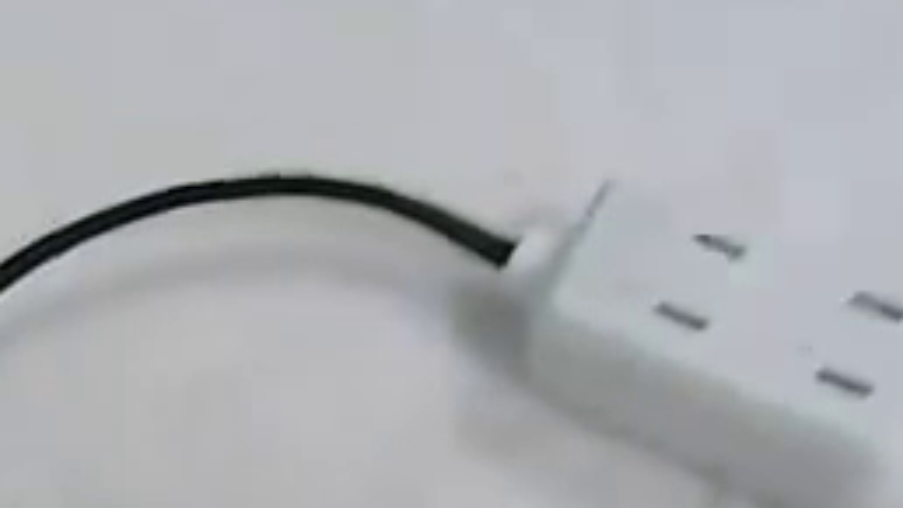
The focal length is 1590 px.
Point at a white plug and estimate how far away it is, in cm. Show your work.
Position in the image: (764, 362)
Edge pixels: (673, 450), (771, 240)
Span in the image = √((771 − 673)² + (450 − 240)²) = 232 px
Physical span ≈ 2.7 cm
Distance = focal length × physical span ÷ span in the image = 1590 × 2.7 ÷ 232 = 18.5 cm
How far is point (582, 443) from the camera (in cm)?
19.7
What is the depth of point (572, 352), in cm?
19.3
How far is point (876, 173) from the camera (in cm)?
20.5
